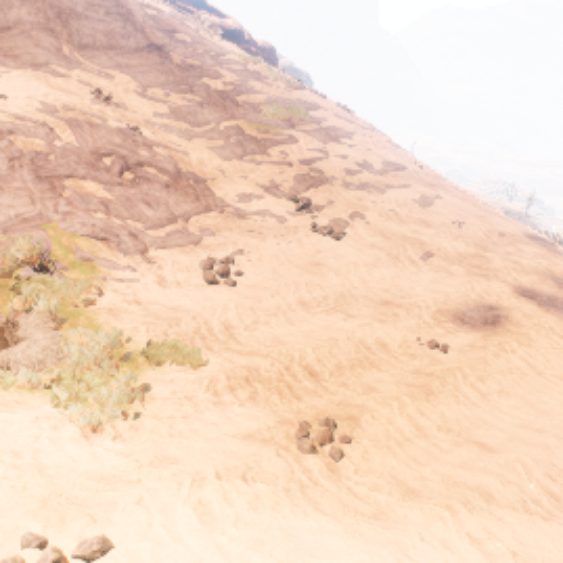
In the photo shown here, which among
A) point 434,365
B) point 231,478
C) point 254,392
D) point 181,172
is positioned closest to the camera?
point 231,478

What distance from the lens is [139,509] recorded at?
4.59 m

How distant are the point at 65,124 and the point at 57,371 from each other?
613 cm

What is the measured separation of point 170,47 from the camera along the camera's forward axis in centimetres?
1716

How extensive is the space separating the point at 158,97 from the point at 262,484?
37.8 feet

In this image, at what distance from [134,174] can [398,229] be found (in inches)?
195

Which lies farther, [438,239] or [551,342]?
[438,239]

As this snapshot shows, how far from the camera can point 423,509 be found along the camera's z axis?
5.24 m

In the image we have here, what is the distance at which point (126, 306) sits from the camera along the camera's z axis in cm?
853

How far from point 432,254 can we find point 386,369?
448 centimetres

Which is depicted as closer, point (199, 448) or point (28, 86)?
point (199, 448)

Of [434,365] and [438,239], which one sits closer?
[434,365]

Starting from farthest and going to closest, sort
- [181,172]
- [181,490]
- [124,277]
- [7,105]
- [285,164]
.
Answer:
[285,164]
[181,172]
[7,105]
[124,277]
[181,490]

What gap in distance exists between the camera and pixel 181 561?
414cm

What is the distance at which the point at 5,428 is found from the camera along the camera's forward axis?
542 centimetres

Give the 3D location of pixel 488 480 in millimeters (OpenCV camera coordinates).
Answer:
(1822, 1708, 5918)

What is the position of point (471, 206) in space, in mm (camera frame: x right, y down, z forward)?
(4463, -1806, 15295)

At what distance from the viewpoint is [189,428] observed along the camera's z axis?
19.6 feet

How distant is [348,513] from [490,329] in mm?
5384

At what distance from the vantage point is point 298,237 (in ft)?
37.9

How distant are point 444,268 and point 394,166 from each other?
5.01 metres

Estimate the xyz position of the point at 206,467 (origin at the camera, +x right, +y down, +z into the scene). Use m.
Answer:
(-0.56, 1.39, 5.28)

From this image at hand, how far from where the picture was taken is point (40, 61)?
44.1 ft
